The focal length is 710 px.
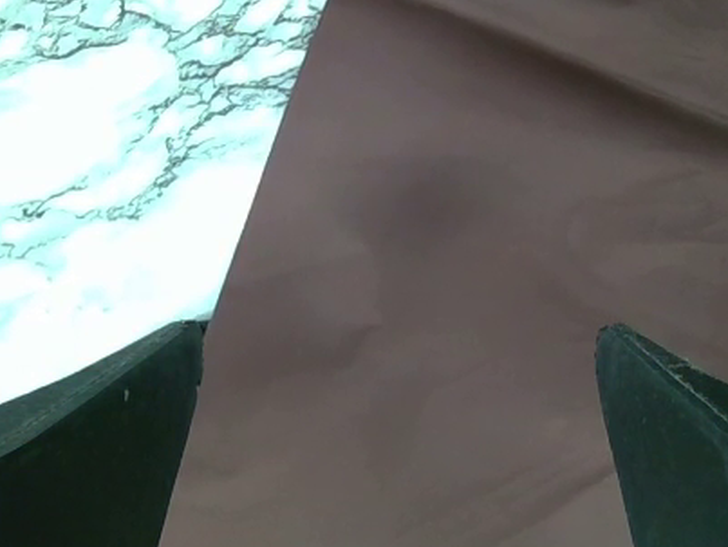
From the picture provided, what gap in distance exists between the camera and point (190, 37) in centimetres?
31.0

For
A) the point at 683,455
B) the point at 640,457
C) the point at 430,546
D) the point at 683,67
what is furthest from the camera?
the point at 430,546

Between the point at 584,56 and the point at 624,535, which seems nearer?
the point at 584,56

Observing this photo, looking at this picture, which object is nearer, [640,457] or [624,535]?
[640,457]

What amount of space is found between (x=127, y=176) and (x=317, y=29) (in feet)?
0.346

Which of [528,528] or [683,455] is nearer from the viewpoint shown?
[683,455]

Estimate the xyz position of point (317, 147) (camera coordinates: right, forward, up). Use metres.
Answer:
(-0.020, 0.314, 0.056)

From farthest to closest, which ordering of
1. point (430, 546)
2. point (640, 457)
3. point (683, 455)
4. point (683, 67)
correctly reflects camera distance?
point (430, 546)
point (683, 67)
point (640, 457)
point (683, 455)

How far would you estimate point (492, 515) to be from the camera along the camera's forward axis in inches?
12.79

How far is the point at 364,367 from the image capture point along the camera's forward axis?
0.320 m

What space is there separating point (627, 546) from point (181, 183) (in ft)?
0.876

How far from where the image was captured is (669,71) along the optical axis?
0.998 feet

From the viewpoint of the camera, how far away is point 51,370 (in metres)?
0.333

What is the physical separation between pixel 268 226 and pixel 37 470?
232 millimetres

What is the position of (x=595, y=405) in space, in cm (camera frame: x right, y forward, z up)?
(10.8, 32.3, -6.2)

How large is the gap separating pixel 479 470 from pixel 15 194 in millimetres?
241

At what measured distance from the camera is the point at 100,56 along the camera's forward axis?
0.313m

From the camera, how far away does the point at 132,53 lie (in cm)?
31.2

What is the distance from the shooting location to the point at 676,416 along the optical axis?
101 millimetres

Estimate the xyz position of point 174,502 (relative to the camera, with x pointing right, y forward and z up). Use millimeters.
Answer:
(-83, 323, -101)

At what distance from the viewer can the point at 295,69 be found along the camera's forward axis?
311 mm

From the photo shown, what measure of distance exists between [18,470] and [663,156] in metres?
0.294

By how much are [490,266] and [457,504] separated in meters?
0.110
